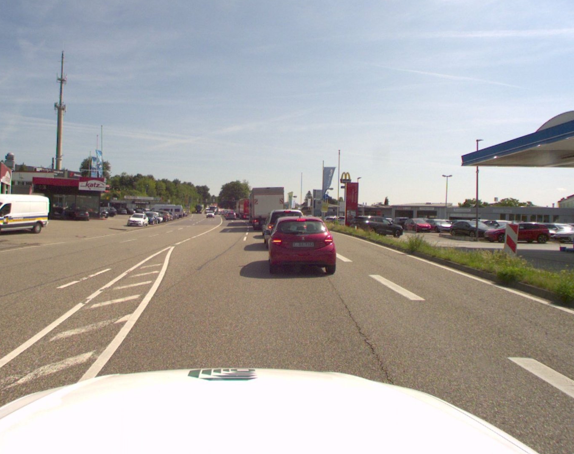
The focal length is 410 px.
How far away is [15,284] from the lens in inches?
330

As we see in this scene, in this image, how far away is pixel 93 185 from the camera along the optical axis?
44.7m

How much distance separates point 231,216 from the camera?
72.9 meters

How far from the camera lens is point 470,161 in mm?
27917

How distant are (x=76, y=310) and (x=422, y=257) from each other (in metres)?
11.9

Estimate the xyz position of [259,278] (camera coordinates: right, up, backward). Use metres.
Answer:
(-0.76, -1.21, -9.92)

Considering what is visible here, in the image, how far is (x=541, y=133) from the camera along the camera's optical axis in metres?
20.9

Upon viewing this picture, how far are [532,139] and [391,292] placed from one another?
17.1 m

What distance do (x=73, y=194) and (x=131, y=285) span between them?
153ft

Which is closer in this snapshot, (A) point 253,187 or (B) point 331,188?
(A) point 253,187

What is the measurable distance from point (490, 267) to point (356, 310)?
5.36m

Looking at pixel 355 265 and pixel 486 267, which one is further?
pixel 355 265

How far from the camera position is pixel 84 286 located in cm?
836

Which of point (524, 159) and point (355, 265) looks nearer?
point (355, 265)

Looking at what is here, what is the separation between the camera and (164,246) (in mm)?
18734

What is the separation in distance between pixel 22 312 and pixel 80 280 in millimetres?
3184

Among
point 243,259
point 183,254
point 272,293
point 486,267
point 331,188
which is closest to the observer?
point 272,293

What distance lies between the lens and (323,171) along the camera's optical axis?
50.6m

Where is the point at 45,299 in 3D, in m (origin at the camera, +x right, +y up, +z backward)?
(-4.47, -1.33, -6.98)

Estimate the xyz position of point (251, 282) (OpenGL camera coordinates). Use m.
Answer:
(-0.88, -1.24, -9.28)

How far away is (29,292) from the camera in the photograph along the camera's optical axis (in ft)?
24.6

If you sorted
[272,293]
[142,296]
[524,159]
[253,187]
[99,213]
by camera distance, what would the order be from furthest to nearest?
[99,213] > [253,187] > [524,159] > [272,293] > [142,296]

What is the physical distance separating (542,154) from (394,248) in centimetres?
1143
